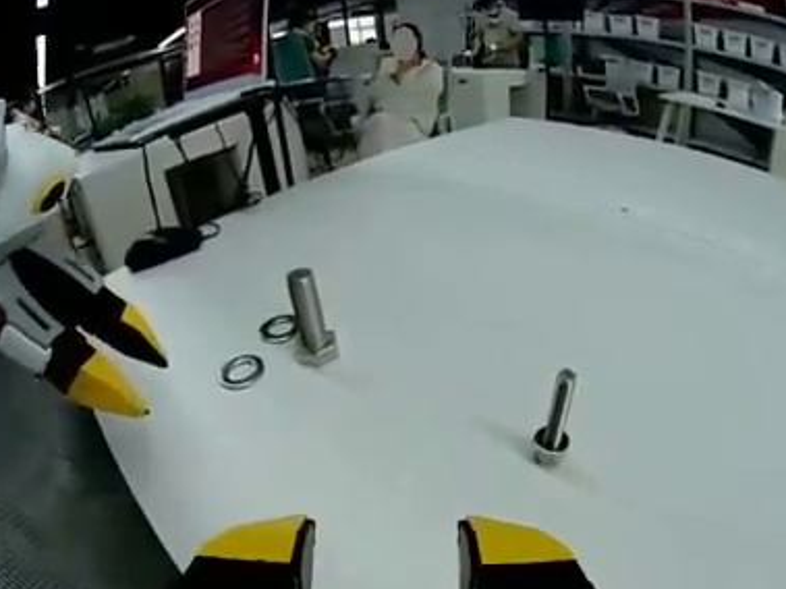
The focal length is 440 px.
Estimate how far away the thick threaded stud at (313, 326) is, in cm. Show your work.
True size ≈ 6.9 cm
Endpoints: (305, 269), (319, 364)
Apparent size = √((319 - 305)² + (364 - 269)²) = 96 px
Depth = focal length · true size / apparent size = 440 · 6.9 / 96 = 31.6 cm
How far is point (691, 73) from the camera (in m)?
3.21
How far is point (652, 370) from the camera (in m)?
0.26
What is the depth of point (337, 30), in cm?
508.3
